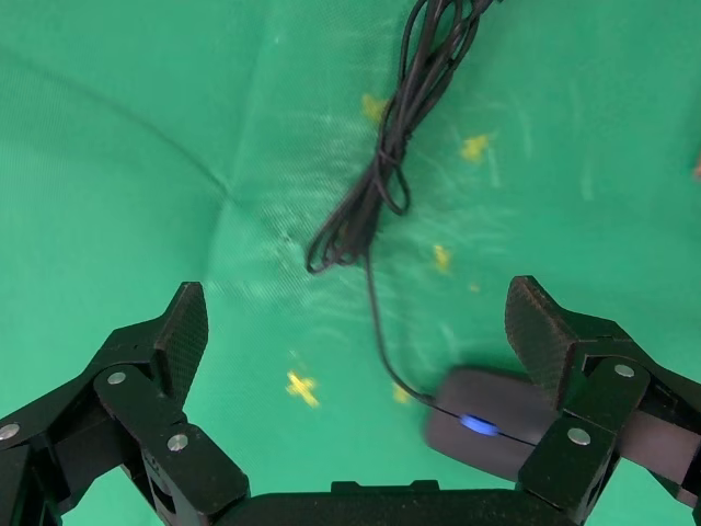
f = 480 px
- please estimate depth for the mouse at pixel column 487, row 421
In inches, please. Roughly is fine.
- ~11 in
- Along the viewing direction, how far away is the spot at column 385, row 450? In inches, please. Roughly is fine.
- ~11 in
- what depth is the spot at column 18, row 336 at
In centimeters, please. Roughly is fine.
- ~21 cm
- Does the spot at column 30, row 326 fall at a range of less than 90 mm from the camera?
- no
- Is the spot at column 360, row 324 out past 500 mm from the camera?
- no
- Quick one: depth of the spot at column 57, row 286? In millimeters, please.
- ~211 mm
